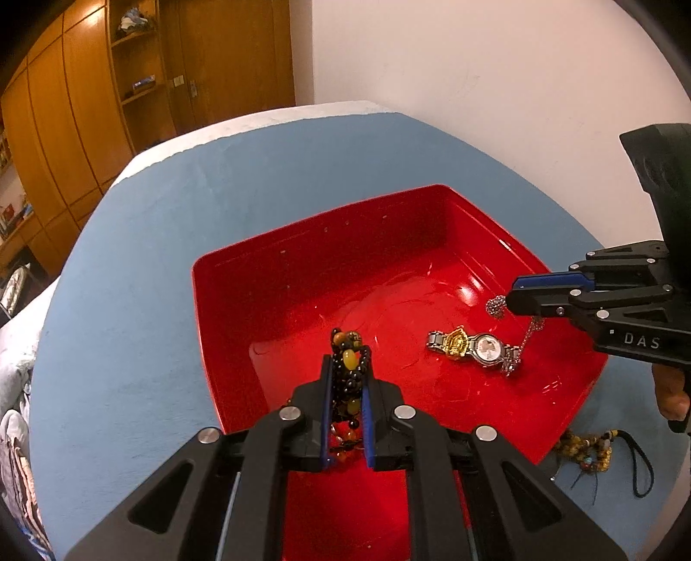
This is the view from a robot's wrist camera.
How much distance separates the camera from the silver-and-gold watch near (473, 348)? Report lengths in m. Around 0.190 m.
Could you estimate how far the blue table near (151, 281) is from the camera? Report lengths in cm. Depth: 25.4 cm.
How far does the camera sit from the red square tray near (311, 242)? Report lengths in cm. 22.2 cm, roughly.
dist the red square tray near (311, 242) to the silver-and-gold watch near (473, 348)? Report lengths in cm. About 16.0 cm.
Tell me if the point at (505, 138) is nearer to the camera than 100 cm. Yes.
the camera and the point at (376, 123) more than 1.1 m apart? No.
